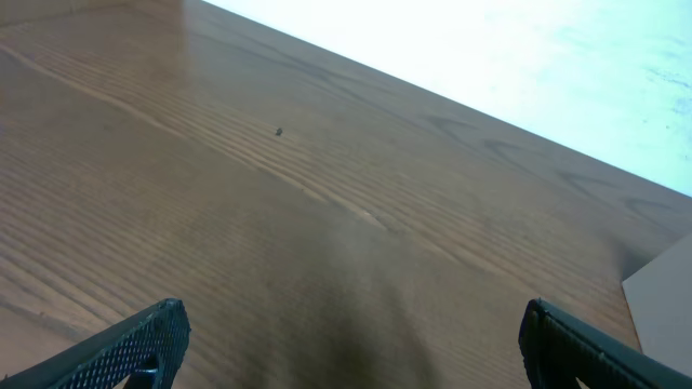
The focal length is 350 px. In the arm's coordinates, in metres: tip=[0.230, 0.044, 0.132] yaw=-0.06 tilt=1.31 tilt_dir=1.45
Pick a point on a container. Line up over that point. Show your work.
Container: pixel (665, 303)
Where the gripper would land: below the image
Error right in the image ≈ 0.306 m
Error up in the image ≈ 0.115 m
Image right, in the arm's axes = (cos(yaw), sin(yaw)) = (cos(-0.06), sin(-0.06)) = (0.998, -0.060)
Image up, in the arm's axes = (-sin(yaw), cos(yaw)) = (0.060, 0.998)
Move = error right × image right + error up × image up = 0.306 × (0.998, -0.060) + 0.115 × (0.060, 0.998) = (0.312, 0.096) m
Goal = tip + move = (0.230, 0.044) + (0.312, 0.096) = (0.542, 0.140) m
Distance to move = √(0.312² + 0.096²) = 0.326 m
Lined up already (within 0.02 m)? 0.326 ≥ 0.02, so no
